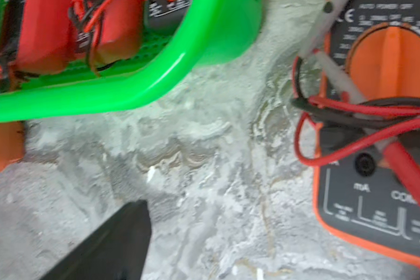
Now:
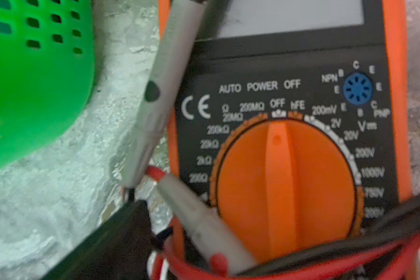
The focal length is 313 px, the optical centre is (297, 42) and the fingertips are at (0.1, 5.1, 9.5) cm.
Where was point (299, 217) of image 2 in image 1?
[400, 81]
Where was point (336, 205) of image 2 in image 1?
out of view
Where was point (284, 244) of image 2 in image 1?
[388, 93]
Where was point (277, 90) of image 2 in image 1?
[396, 9]
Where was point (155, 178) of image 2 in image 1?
[315, 54]
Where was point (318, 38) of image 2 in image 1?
out of view
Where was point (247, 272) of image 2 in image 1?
[361, 103]
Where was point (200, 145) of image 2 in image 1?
[344, 37]
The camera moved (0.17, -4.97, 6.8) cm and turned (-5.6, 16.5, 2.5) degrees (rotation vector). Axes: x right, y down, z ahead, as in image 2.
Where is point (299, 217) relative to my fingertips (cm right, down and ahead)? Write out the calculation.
In image 1: (400, 81)
Lens distortion: small
With the camera's turn undone = (400, 81) rotated by (5.6, -16.5, -2.5) degrees = (307, 46)
Parallax in y = 46 - 217 = -171 px
Pixels from centre = 46 - 42 = 4 px
Depth = (focal length * move down - pixels from centre * move ahead) / parallax = (313 * (-4.97) - 4 * 6.8) / (-171) = (-1555.61 - 27.2) / (-171) = -1582.81 / (-171) = 9.3 cm
Right of the camera: about 0.1 cm
Down from the camera: about 4.9 cm
From the fingertips = (right, down, depth) - fingertips = (0.1, 4.9, 9.3) - (0.1, 5.1, 9.5) = (0.0, -0.2, -0.2) cm
Between the fingers? yes
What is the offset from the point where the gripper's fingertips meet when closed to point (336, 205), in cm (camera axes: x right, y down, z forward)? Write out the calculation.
In image 1: out of view, so can't triangulate
Depth by eye: about 8.7 cm
Right of the camera: about 1.1 cm
Down from the camera: about 4.2 cm
From the fingertips = (right, down, depth) - fingertips = (1.1, 4.2, 8.7) - (0.1, 5.1, 9.5) = (1.0, -0.9, -0.8) cm
Between the fingers? maybe
